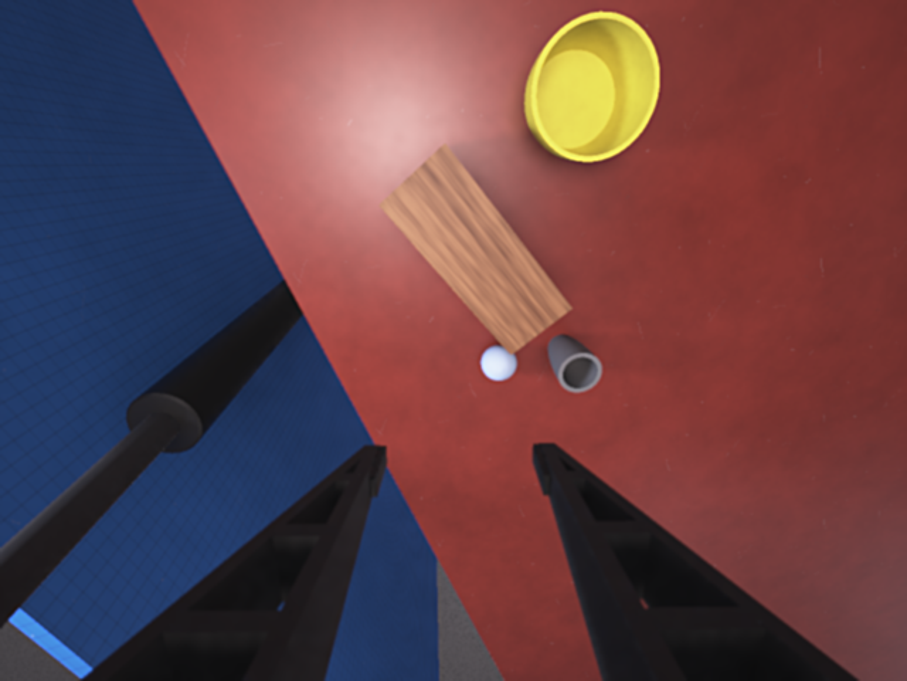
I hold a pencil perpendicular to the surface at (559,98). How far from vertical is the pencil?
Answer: 0°
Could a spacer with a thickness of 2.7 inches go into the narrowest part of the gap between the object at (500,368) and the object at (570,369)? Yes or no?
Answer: No
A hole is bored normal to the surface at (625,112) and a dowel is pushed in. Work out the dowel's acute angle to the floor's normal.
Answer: 80°
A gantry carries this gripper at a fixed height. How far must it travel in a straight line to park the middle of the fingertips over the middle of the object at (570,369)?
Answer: 8.2 inches
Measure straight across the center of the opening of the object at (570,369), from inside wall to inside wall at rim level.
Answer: 1.6 inches
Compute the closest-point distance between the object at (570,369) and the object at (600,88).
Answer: 7.6 inches
